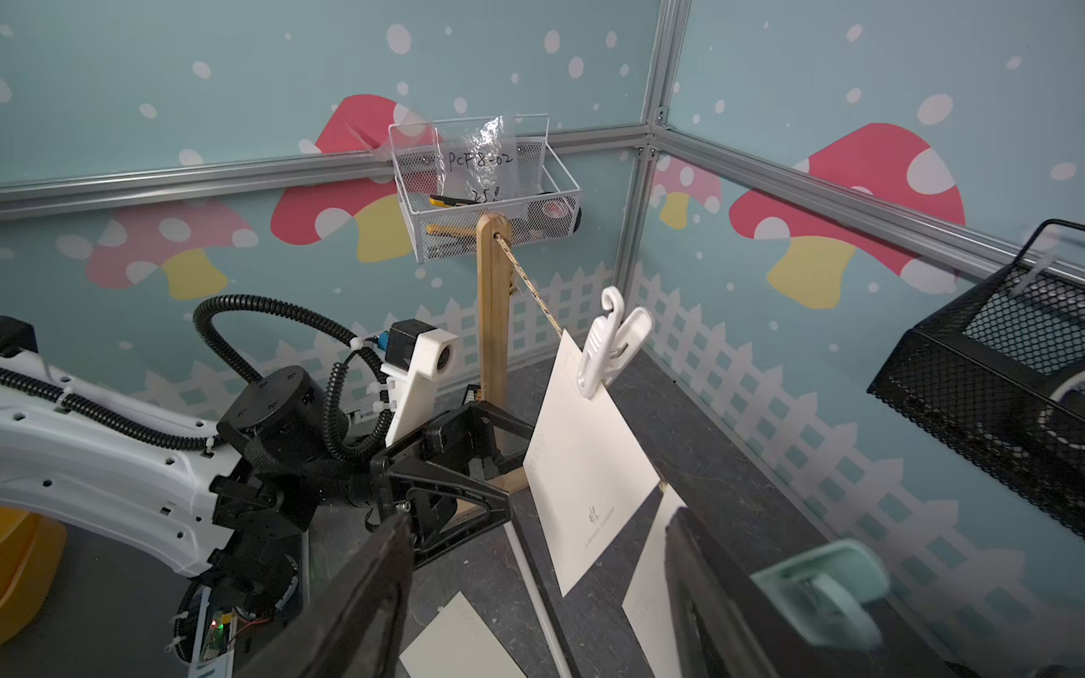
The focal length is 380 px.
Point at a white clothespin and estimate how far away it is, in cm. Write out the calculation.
Position in the image: (616, 340)
Edges: (587, 338), (635, 354)
Apparent size = √((635 - 587)² + (354 - 338)²) = 51 px
Real size ≈ 2.6 cm
Distance = focal length · real size / apparent size = 380 · 2.6 / 51 = 19.4 cm
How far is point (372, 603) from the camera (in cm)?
8.0
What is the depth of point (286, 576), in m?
0.48
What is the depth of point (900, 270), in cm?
46.3
